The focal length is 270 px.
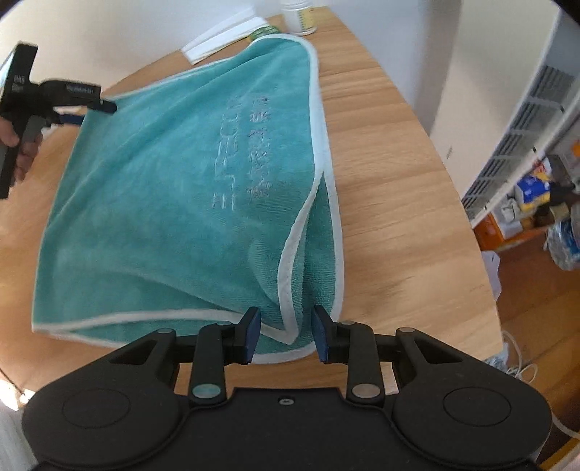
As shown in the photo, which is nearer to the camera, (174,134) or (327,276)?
(327,276)

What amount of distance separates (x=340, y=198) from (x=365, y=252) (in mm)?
40

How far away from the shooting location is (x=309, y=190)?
0.169 meters

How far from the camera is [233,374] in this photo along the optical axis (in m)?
0.146

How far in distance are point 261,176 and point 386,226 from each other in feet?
0.290

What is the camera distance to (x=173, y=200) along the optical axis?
0.607 feet

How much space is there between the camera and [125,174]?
20.8cm

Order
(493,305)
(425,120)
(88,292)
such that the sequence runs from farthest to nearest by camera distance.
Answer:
1. (425,120)
2. (88,292)
3. (493,305)

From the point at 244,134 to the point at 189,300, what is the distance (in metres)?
0.130

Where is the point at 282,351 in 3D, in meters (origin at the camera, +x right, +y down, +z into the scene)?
(-0.005, 0.055, 0.140)

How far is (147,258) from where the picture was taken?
17.0 cm

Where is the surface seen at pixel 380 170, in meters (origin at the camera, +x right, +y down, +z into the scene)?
(0.061, -0.056, 0.173)

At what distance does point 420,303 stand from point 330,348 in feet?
0.270

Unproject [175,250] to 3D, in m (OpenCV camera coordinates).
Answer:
(-0.078, 0.000, 0.169)

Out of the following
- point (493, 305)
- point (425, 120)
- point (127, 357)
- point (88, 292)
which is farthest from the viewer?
point (425, 120)

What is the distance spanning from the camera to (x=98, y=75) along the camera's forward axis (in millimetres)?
277

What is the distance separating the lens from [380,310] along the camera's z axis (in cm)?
14.5

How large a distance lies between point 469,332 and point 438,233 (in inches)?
2.57

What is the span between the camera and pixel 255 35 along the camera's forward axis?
24.9 cm

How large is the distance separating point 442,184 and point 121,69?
46.7cm

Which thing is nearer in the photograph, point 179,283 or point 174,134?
point 179,283

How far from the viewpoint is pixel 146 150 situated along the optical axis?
0.693 ft
